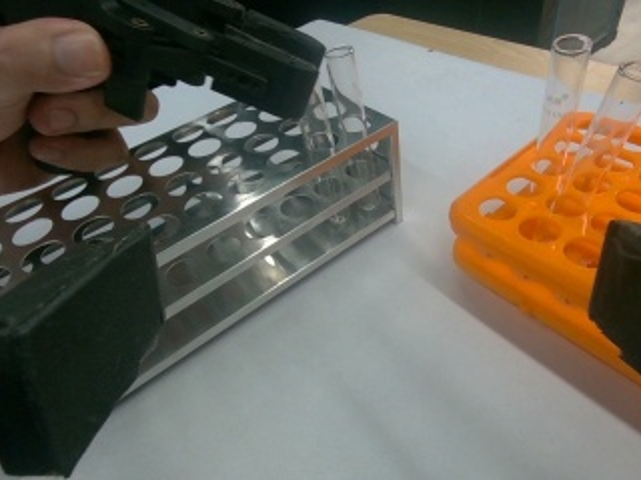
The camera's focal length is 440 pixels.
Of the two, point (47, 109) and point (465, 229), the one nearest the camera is point (47, 109).
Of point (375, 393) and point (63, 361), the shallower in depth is point (63, 361).
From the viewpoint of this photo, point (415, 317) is 9.0in away.
